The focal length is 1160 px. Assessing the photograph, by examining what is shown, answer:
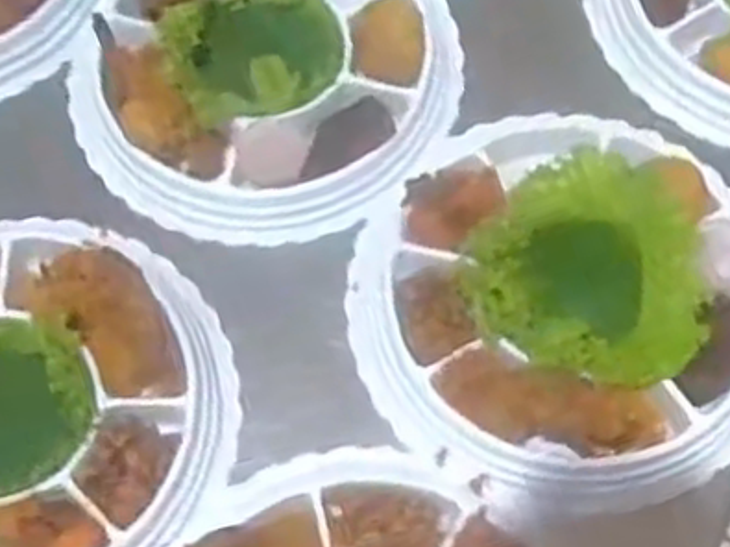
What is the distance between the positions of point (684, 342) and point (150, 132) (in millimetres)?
312

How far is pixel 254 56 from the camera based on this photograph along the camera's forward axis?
0.671 m

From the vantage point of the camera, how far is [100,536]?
54.7 cm

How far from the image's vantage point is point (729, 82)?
2.224 feet

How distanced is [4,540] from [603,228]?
0.341 metres

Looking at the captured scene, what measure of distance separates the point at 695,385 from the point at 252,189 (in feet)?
0.853

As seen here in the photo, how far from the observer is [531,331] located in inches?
23.38

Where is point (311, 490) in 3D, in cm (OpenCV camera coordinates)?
(-2.6, 10.6, 56.6)

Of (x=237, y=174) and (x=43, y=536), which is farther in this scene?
(x=237, y=174)

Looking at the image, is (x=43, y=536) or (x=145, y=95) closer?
(x=43, y=536)

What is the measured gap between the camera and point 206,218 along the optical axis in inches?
25.37

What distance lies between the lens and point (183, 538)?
552 millimetres

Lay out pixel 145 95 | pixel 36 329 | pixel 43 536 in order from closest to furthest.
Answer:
pixel 43 536
pixel 36 329
pixel 145 95

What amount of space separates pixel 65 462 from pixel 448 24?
343 mm

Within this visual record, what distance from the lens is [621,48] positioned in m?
0.693

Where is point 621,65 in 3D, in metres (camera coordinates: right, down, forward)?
(0.153, -0.124, 0.694)

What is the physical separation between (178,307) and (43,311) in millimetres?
70

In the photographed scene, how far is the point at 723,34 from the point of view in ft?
2.203

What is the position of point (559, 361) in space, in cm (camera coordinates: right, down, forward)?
(9.7, 4.4, 58.3)

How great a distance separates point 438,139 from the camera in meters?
0.682

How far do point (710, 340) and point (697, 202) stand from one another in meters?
0.075

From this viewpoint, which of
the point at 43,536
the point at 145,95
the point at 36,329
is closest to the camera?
the point at 43,536

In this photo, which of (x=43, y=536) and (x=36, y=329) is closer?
(x=43, y=536)
